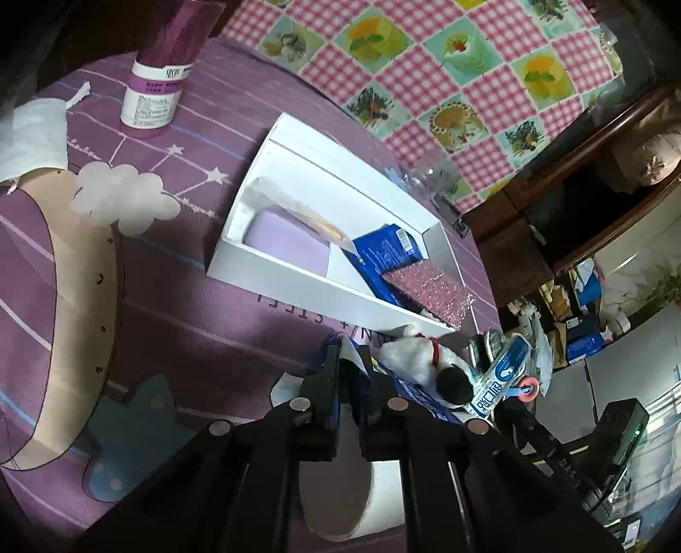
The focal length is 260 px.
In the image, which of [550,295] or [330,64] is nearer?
[330,64]

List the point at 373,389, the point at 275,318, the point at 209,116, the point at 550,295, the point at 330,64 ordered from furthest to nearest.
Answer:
the point at 550,295, the point at 330,64, the point at 209,116, the point at 275,318, the point at 373,389

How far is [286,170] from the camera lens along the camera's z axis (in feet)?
0.80

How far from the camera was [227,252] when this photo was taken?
4.99 inches

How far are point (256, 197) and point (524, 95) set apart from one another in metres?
0.54

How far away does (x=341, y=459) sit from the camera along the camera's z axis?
3.87 inches

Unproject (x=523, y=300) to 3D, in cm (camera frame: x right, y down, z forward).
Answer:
(82.6, 6.9, 101.5)

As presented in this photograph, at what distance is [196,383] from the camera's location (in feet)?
0.37

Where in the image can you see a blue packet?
(419,397)

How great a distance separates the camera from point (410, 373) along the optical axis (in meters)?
0.16

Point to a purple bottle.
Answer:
(155, 98)

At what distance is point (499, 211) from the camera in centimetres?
62.7

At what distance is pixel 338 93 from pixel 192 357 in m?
0.56

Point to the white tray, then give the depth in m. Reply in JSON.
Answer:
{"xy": [272, 267], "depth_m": 0.139}

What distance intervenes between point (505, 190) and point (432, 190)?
0.961 feet

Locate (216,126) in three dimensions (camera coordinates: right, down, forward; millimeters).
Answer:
(-137, -168, 212)

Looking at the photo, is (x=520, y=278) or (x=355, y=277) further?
(x=520, y=278)

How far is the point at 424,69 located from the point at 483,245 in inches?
20.77

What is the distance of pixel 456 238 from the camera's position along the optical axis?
20.27 inches

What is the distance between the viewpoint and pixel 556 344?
1.14m
